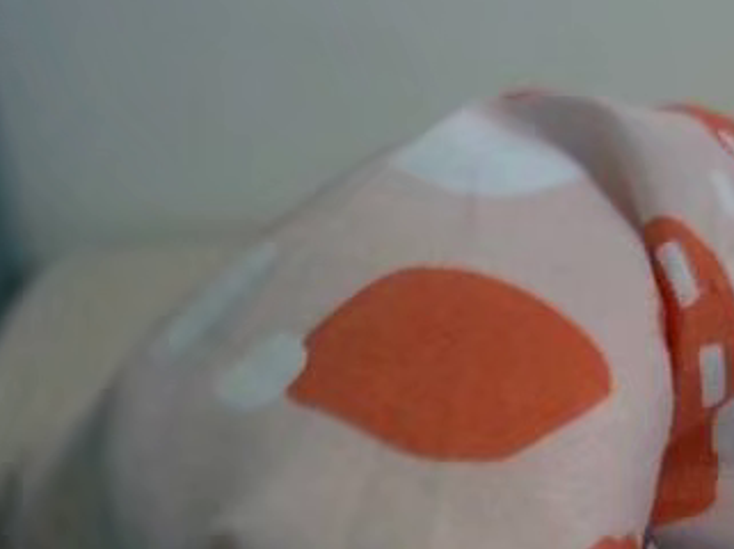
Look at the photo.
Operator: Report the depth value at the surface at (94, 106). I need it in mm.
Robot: 869 mm
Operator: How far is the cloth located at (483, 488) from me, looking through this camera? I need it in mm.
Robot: 68 mm
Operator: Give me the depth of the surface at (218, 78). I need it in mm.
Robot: 867 mm
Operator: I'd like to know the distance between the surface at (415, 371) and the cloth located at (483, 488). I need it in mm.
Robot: 12 mm
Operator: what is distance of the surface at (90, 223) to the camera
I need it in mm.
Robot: 916 mm
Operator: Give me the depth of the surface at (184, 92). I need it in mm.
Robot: 869 mm
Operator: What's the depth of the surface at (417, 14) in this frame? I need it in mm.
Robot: 858 mm
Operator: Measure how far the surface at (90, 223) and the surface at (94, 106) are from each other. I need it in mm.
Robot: 113 mm
